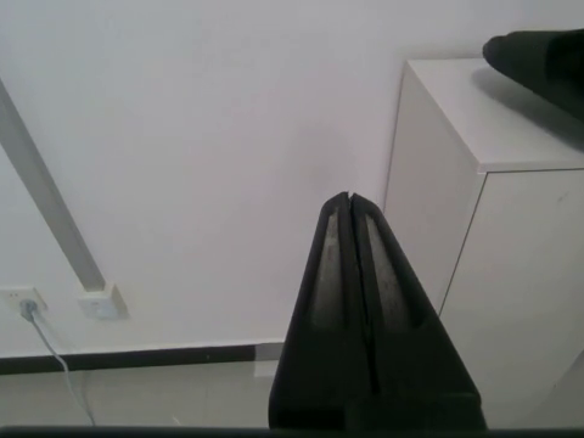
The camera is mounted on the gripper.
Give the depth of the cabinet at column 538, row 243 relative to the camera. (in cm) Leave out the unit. 36.0
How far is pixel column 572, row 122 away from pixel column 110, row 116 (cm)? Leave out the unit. 55.8
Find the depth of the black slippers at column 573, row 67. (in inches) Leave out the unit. 13.0
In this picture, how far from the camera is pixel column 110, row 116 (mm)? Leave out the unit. 567
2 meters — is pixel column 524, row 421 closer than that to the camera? Yes
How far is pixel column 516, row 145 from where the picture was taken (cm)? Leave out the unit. 32.5
